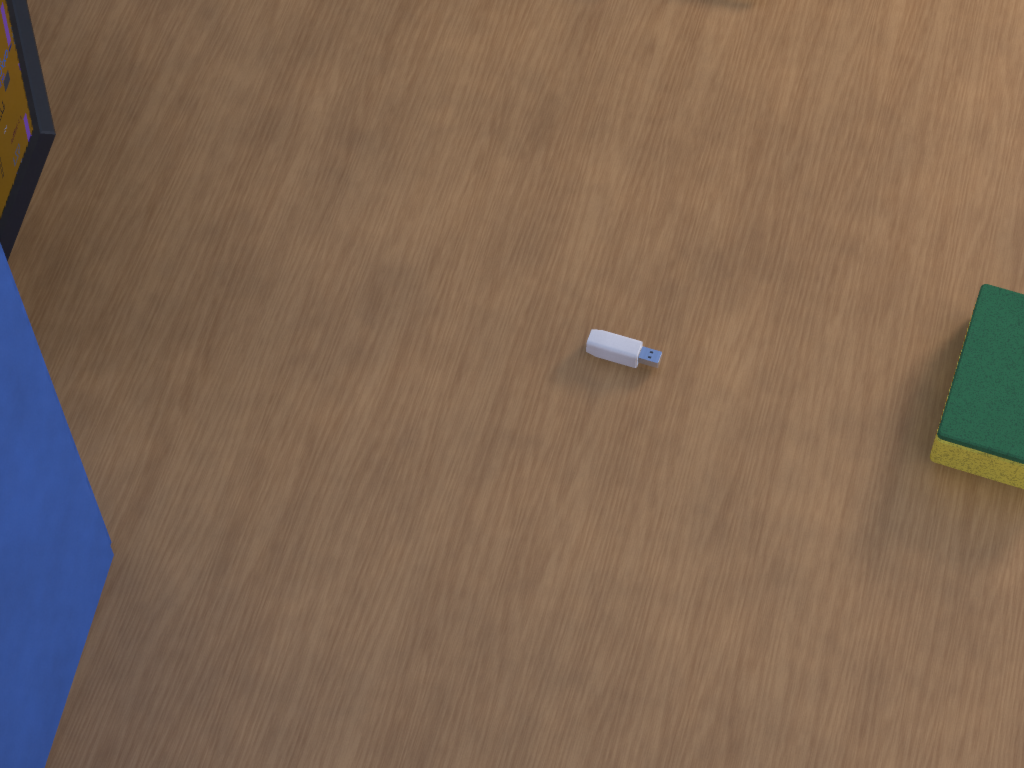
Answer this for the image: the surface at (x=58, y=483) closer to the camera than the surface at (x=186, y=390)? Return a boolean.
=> True
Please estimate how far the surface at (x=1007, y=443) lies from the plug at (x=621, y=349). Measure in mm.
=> 219
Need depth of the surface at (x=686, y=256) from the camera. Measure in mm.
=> 1246
